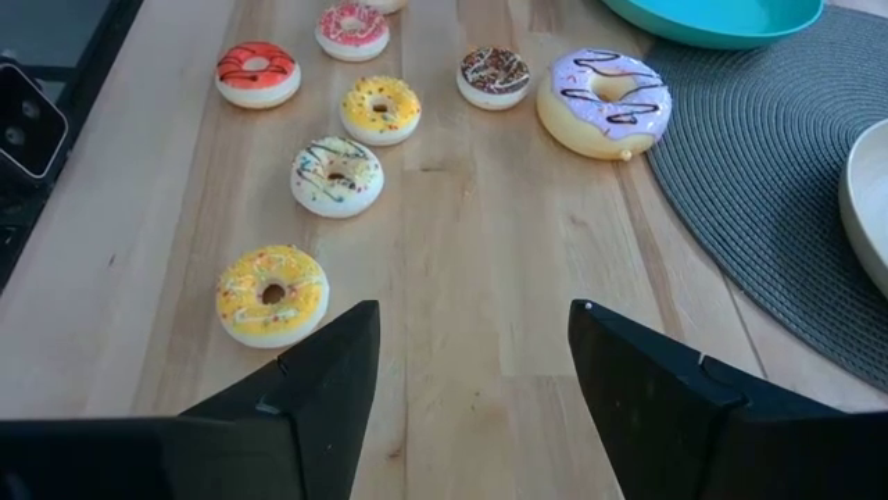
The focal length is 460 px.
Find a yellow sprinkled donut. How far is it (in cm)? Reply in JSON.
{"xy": [380, 110], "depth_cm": 28.0}
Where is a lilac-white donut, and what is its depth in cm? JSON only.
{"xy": [602, 95], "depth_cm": 29.0}
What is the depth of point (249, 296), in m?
0.201
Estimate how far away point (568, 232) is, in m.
0.255
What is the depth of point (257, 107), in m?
0.276
